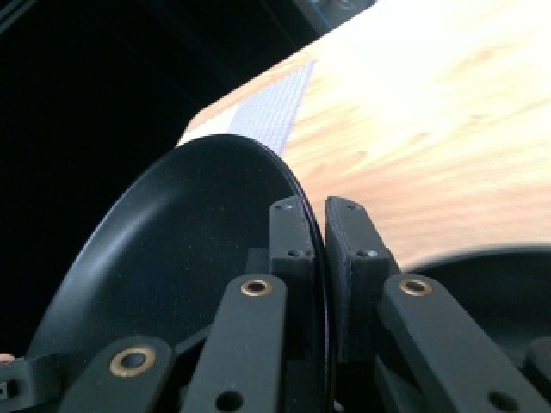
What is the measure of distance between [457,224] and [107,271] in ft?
0.671

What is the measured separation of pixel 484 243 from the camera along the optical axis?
0.612 ft

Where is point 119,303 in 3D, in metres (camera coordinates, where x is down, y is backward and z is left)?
(0.056, -0.215, 0.089)

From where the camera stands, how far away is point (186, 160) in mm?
212

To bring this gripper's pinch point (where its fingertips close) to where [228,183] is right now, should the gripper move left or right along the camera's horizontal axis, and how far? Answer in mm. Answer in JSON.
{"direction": "left", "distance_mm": 35}

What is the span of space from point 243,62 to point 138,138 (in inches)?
21.12

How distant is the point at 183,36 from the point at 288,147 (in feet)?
3.506

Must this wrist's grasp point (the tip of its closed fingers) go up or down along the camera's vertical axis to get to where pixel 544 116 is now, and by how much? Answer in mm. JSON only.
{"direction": "up", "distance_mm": 57}

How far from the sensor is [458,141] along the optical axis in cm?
23.5

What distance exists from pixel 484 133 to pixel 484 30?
0.359ft

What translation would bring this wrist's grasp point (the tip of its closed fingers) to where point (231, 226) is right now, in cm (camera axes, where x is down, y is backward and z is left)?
(0.3, -7.1, 3.3)

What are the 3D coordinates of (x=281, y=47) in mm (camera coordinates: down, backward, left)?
(-614, -1439, -24)

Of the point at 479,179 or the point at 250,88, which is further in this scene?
the point at 250,88

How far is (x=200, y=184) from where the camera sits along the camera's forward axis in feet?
0.674

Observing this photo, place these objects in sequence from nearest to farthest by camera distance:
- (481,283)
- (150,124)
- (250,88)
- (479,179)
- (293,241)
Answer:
1. (293,241)
2. (481,283)
3. (479,179)
4. (250,88)
5. (150,124)

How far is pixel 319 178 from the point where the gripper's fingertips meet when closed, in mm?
208

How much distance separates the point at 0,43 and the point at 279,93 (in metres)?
0.909

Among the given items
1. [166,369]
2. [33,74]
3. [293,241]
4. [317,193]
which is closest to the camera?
[166,369]

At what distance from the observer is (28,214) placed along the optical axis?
1.039 m

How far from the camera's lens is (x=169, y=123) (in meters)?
1.269

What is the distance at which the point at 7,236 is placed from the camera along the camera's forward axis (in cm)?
101.4

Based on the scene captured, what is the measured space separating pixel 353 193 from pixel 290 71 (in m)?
0.283

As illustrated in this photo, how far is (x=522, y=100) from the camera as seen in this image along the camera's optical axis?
220mm

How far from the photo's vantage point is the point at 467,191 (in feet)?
0.690

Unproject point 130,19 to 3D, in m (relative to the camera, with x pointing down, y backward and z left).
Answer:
(-0.592, -1.188, 0.460)

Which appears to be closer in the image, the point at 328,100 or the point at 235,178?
the point at 235,178

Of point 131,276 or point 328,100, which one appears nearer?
point 131,276
